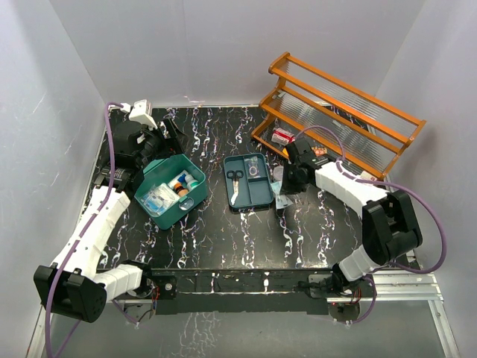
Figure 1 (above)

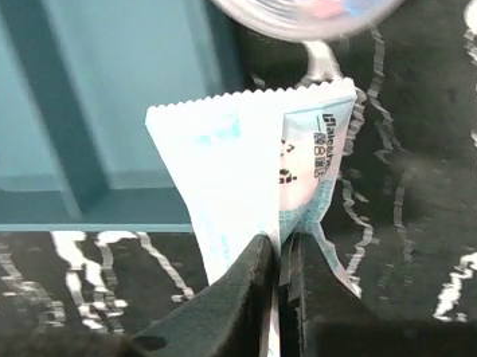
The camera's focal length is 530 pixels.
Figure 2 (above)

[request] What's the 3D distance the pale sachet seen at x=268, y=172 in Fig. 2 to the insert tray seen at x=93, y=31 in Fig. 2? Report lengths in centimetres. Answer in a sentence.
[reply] The distance is about 10.8 centimetres.
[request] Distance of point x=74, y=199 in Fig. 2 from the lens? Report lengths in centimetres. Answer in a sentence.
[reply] That's 22.2 centimetres.
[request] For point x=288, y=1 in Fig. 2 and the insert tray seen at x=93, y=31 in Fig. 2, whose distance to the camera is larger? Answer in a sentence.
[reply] The insert tray seen at x=93, y=31 in Fig. 2 is farther.
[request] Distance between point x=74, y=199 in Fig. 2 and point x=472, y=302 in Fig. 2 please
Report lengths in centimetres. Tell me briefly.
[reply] roughly 16.5 centimetres
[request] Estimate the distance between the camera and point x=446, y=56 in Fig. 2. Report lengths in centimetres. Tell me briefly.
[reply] 16.4 centimetres or so.
